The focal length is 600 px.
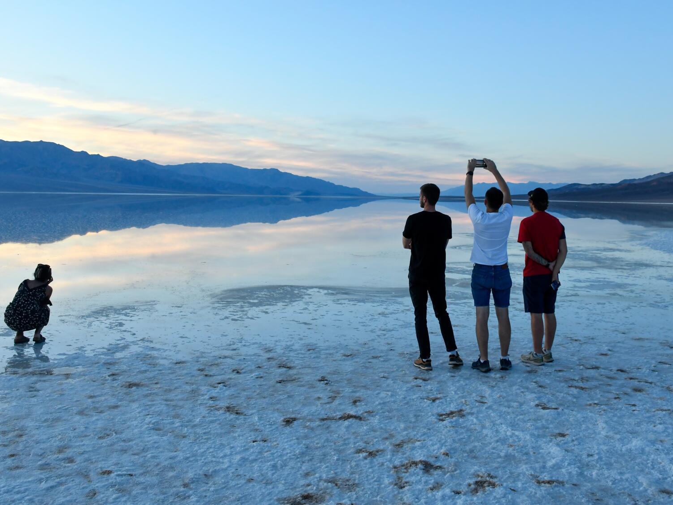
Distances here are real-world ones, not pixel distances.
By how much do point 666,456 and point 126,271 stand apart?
1120 cm

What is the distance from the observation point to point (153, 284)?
11.0 m

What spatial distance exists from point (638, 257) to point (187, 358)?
43.9 feet

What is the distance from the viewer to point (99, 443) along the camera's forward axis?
13.1 ft

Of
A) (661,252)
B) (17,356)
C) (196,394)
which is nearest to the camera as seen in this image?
(196,394)

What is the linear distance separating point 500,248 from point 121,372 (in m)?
3.71

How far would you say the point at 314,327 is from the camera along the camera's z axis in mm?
7542

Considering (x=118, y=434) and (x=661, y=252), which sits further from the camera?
(x=661, y=252)

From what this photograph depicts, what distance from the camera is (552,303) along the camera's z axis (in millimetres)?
5827

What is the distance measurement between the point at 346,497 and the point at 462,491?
0.65 meters

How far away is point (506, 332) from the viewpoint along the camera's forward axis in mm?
5588

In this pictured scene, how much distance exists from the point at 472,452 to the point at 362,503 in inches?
37.3

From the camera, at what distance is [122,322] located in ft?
25.8

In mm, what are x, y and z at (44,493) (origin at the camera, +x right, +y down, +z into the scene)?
(-1607, 1329, 3362)

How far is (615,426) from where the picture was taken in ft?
13.6

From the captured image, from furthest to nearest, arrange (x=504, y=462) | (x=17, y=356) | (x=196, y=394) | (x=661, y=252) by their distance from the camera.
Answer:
(x=661, y=252), (x=17, y=356), (x=196, y=394), (x=504, y=462)

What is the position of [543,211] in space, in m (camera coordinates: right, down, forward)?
(2.04, -0.40, 5.80)

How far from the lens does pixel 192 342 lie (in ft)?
22.4

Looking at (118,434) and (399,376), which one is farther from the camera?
(399,376)

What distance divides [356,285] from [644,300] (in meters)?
4.78

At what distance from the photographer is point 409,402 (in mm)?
4714

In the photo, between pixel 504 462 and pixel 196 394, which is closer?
pixel 504 462

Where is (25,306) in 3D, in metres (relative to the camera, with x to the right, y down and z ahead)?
(-3.48, 0.60, 6.85)
